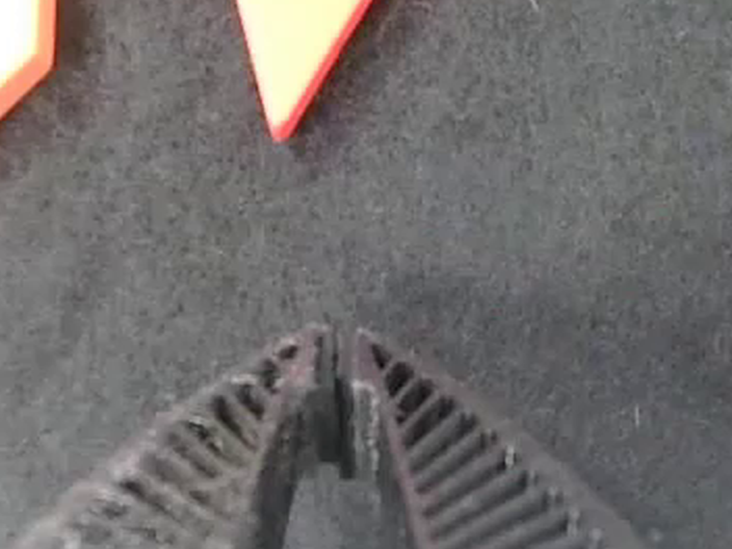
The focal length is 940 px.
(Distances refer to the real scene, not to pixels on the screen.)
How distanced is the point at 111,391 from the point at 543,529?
6.8 cm

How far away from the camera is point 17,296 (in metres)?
0.13

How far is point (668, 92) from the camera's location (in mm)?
134

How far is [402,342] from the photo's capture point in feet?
0.44

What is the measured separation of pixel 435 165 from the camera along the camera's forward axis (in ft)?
0.44

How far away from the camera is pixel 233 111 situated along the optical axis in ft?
0.44

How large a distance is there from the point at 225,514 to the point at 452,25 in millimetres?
77

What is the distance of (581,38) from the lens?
0.440 ft

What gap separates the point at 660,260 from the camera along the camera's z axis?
133 millimetres

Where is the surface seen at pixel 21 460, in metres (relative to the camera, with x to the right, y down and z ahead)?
(-0.047, 0.025, 0.133)

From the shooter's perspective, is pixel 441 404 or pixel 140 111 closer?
pixel 441 404

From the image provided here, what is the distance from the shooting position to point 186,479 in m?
0.10

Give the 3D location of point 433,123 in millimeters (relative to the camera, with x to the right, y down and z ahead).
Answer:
(10, -22, 134)

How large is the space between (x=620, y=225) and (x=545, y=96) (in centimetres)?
2.1

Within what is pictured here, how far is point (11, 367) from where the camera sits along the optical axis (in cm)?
13.4

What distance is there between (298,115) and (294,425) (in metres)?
0.04

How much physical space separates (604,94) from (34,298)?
0.281 ft

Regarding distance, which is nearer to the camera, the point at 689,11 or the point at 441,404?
the point at 441,404

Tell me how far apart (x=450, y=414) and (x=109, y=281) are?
0.178 ft

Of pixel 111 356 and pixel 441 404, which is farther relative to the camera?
pixel 111 356

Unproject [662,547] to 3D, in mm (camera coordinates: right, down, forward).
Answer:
(40, 37, 130)
